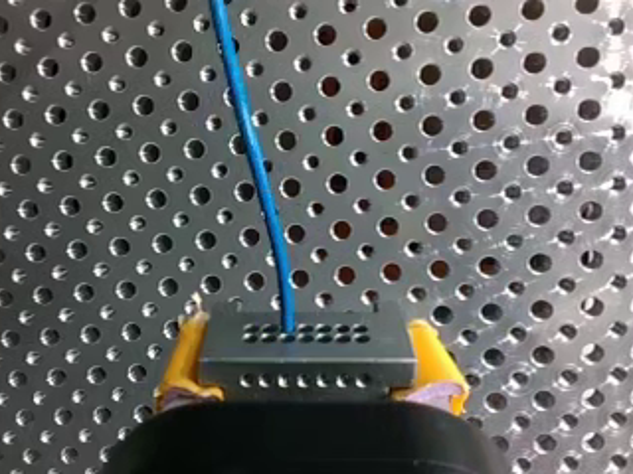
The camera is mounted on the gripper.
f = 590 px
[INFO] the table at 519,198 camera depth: 25 centimetres
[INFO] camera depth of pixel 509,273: 25 centimetres
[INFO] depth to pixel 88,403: 28 centimetres
